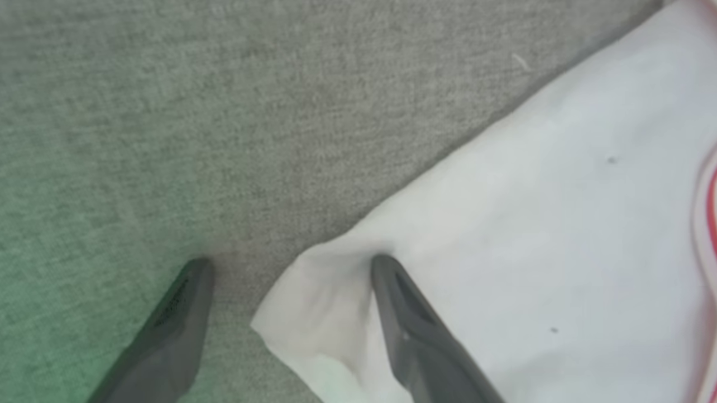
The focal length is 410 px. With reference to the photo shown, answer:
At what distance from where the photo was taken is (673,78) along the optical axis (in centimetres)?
10.8

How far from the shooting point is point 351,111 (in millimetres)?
85

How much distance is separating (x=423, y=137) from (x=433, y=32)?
2.1 centimetres

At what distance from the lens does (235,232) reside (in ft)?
0.27

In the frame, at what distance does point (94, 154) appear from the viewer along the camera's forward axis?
0.227ft

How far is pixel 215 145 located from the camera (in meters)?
0.08

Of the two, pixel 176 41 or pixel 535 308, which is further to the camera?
pixel 535 308

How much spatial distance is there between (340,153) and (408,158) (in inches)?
0.64

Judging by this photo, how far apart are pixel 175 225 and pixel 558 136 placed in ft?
0.28

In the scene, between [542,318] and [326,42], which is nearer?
[326,42]

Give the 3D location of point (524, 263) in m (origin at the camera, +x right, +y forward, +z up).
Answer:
(0.042, 0.113, -0.016)

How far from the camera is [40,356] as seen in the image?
75mm

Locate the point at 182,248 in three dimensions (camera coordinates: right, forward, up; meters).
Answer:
(-0.036, 0.080, -0.010)

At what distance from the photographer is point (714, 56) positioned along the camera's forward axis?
0.358 ft

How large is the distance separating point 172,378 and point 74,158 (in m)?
0.04

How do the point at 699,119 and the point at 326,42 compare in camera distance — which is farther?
the point at 699,119

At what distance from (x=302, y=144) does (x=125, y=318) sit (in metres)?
0.05

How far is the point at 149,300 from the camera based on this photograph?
0.08m

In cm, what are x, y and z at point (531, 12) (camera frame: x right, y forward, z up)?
(3.6, 9.1, 4.0)

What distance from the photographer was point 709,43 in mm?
108

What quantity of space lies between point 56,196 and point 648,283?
149 millimetres
